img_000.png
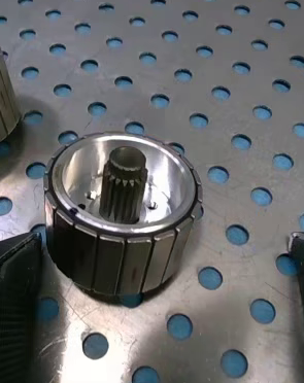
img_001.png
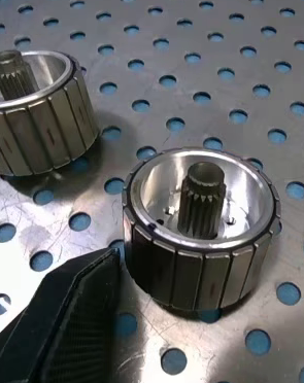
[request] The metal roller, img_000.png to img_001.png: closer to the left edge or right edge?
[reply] right edge
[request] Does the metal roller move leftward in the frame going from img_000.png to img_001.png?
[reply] no
